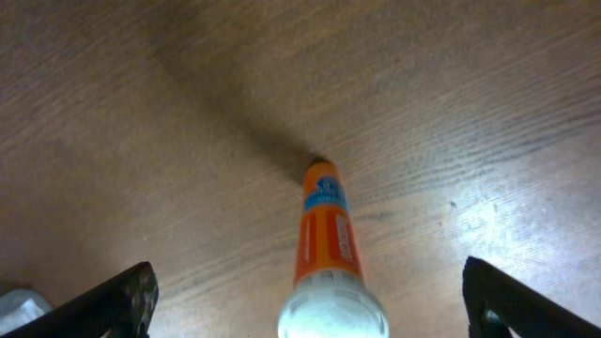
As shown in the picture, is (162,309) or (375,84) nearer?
(375,84)

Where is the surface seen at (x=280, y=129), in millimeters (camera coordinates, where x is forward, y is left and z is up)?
(212, 12, 27)

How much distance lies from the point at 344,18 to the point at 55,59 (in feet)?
0.640

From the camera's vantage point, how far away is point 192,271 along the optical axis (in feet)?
0.832

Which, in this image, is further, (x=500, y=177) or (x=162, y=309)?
(x=162, y=309)

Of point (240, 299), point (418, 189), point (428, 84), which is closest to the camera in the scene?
point (428, 84)

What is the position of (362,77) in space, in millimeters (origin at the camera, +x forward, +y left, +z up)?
(199, -42, 59)

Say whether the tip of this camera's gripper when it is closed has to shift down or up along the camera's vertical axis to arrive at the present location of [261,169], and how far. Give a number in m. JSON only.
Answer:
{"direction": "up", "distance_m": 0.034}

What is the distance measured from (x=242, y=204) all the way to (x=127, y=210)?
93 mm

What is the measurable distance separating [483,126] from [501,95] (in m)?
0.022

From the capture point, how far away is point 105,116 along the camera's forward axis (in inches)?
8.49

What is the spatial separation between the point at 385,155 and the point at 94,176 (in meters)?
0.218

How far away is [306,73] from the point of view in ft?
0.655

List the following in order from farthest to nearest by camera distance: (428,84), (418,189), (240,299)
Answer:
(240,299), (418,189), (428,84)

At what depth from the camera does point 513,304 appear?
2.85 inches

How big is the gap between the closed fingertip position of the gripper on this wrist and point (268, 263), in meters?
0.160

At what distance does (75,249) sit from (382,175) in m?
0.257

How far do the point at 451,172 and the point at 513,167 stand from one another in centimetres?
4.3

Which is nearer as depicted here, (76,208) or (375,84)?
(375,84)

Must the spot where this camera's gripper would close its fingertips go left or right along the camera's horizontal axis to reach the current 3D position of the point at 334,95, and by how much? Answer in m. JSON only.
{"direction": "right", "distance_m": 0.025}

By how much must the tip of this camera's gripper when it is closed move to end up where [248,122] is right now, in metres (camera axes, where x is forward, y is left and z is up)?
(0.117, 0.034, 0.066)

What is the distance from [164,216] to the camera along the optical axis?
0.238 meters

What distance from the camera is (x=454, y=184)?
0.218m

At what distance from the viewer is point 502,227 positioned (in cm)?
22.7

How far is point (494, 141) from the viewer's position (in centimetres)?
20.7

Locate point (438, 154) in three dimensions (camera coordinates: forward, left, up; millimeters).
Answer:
(212, -98, 9)

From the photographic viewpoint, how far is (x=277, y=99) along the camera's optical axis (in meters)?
0.206
